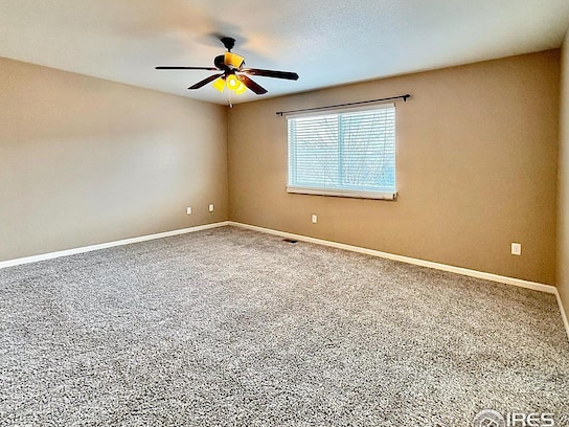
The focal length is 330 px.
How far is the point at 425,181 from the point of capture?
4.10 m

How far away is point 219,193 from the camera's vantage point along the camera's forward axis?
250 inches

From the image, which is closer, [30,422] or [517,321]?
[30,422]

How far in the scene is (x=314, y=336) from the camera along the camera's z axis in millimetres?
2438

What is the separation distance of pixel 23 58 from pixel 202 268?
3145 mm

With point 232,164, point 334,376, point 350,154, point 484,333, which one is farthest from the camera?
point 232,164

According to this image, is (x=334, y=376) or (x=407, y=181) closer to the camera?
(x=334, y=376)

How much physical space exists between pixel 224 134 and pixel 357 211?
3074 mm

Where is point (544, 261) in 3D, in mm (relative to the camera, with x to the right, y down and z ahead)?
(2566, 463, 3450)

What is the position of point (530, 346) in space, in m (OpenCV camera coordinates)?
(1.65, 0.89, 2.36)

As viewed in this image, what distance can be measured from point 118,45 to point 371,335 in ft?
11.4

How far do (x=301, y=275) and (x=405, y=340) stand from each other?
4.84 feet

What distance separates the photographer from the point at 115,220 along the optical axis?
190 inches

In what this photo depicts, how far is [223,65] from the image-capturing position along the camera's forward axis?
2.90 m

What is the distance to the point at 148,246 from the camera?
485 cm

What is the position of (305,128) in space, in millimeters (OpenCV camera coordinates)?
(333, -1371, 5245)

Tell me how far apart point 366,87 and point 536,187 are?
227 cm

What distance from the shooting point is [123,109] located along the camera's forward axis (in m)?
4.73

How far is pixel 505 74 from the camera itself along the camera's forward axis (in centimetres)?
345

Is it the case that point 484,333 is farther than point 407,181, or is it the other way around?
point 407,181

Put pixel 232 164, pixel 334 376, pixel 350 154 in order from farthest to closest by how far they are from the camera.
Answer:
pixel 232 164
pixel 350 154
pixel 334 376

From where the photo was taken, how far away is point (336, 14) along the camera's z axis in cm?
252

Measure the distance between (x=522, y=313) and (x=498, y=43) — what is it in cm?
241
